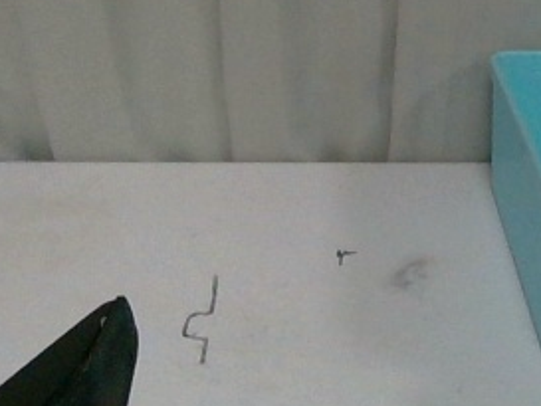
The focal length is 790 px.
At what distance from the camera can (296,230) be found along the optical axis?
0.538m

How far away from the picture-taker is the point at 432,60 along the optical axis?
1.734 feet

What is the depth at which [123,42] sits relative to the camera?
54.3 cm

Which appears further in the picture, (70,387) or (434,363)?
(434,363)

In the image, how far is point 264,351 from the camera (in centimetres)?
45.2

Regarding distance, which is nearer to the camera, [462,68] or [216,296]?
[216,296]

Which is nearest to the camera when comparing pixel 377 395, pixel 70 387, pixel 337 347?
pixel 70 387

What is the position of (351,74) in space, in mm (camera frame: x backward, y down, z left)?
(-550, -91, -57)

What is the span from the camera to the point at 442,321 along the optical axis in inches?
18.08

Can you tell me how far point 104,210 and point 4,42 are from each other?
0.439ft

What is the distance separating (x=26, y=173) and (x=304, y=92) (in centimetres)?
21.8

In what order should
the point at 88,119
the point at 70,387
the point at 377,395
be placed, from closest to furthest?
the point at 70,387, the point at 377,395, the point at 88,119

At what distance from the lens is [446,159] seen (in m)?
0.590

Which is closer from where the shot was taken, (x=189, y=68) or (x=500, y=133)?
(x=500, y=133)

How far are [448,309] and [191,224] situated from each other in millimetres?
186

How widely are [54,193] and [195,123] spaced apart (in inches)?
4.37

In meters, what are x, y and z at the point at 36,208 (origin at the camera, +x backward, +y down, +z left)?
(-0.576, 0.003, 0.161)

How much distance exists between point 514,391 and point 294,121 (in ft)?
0.838

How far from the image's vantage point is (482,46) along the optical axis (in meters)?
0.519

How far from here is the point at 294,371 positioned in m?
0.438

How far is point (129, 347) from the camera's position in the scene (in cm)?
10.5

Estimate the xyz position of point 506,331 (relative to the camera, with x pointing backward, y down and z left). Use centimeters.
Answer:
(-44.8, 7.4, -13.6)

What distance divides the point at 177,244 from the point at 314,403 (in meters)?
0.162
